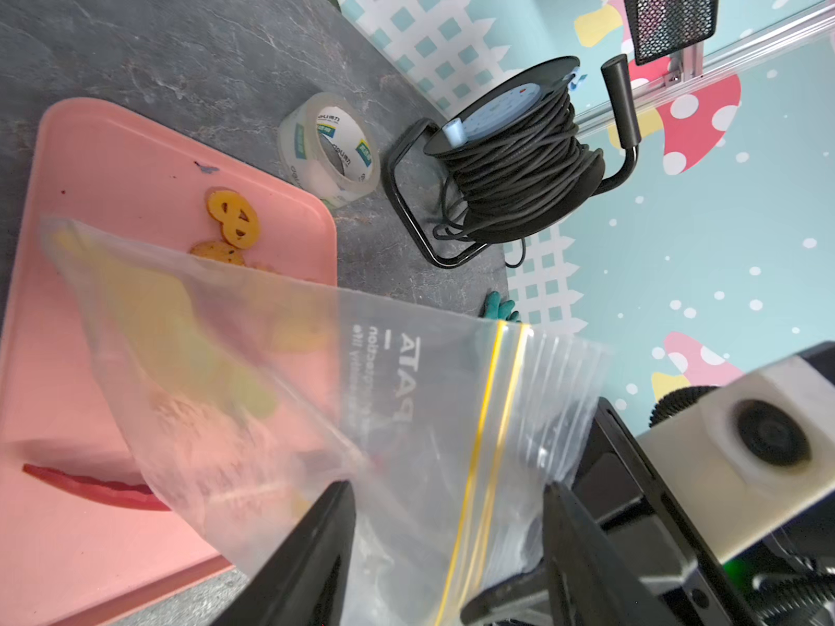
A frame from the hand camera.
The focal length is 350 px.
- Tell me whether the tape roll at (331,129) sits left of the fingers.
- yep
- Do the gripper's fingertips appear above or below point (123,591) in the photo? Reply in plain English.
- The gripper's fingertips appear above point (123,591) in the photo.
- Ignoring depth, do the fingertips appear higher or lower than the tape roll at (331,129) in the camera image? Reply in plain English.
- The fingertips are lower in the camera image.
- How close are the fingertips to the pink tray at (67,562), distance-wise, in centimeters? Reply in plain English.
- The distance separating the pink tray at (67,562) from the fingertips is 25.3 centimeters.
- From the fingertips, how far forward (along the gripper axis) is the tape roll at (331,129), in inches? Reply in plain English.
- The remaining forward travel before the fingers are even with the tape roll at (331,129) is 15.4 inches.
